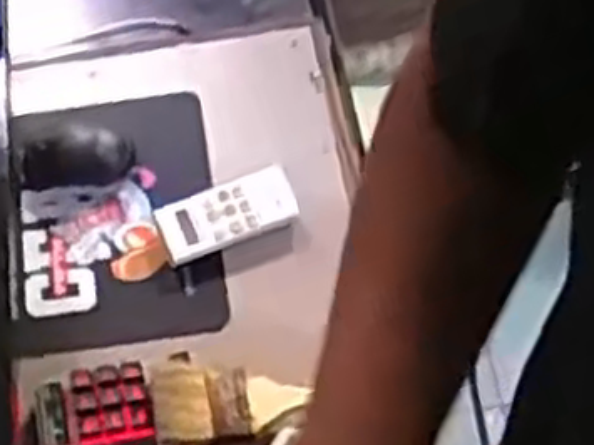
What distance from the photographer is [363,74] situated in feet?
6.71

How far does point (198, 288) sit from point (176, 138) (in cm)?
14.7

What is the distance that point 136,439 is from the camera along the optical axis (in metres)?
0.84

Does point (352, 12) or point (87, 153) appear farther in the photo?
point (352, 12)

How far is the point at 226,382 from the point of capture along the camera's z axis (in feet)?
2.80

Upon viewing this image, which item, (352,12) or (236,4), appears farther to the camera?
(352,12)

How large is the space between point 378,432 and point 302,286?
436 mm

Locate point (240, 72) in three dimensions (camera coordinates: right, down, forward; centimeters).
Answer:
(-5.1, -13.3, 102.1)

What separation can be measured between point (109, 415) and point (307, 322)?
167 mm

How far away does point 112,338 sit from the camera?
0.93m

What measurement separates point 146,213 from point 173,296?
77 millimetres

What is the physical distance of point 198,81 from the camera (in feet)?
3.37

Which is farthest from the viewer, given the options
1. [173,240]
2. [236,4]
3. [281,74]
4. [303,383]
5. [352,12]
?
[352,12]

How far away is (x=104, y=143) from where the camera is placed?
98.2cm

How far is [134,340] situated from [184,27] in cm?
40.9

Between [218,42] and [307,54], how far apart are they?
8.2cm

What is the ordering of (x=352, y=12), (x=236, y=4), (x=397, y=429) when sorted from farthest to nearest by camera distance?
1. (x=352, y=12)
2. (x=236, y=4)
3. (x=397, y=429)

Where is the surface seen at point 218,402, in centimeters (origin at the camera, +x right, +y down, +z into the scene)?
(-5.8, 13.2, 84.7)

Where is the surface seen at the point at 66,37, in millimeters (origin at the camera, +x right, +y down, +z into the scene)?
(-239, -191, 1179)

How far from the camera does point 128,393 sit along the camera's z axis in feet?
2.82

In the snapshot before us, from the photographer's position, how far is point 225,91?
1017mm

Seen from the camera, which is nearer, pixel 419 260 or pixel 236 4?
pixel 419 260

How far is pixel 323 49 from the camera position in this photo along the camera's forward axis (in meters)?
1.06
